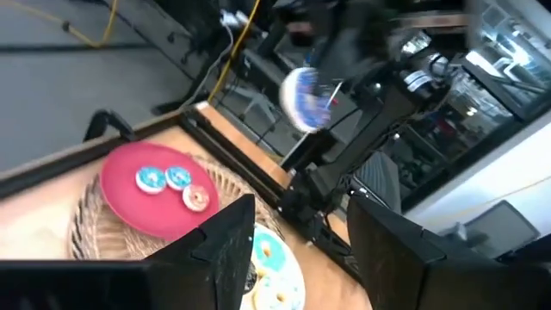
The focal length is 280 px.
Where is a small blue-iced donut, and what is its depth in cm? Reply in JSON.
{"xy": [150, 176], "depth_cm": 46.2}
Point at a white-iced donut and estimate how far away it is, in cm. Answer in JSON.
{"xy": [195, 198], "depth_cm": 49.6}
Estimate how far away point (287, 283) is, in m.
0.473
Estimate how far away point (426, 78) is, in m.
0.450
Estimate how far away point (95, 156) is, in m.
0.445
